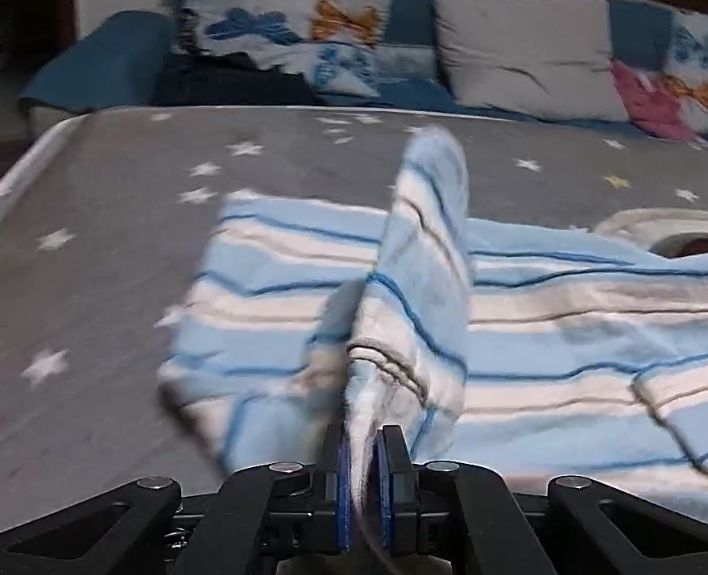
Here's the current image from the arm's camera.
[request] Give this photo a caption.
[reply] A gripper lifts part of a blue and white striped cloth from a grey surface printed with stars.
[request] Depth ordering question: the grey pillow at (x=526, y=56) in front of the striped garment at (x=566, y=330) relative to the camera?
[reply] no
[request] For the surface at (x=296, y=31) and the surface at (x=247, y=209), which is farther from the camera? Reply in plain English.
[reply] the surface at (x=296, y=31)
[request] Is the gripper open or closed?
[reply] The gripper is nearly closed, with its fingers pinching the fabric.
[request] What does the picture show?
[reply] A black two-fingered gripper holds a fold of striped fabric over a star-patterned grey surface, with a blue sofa and cushions behind it.
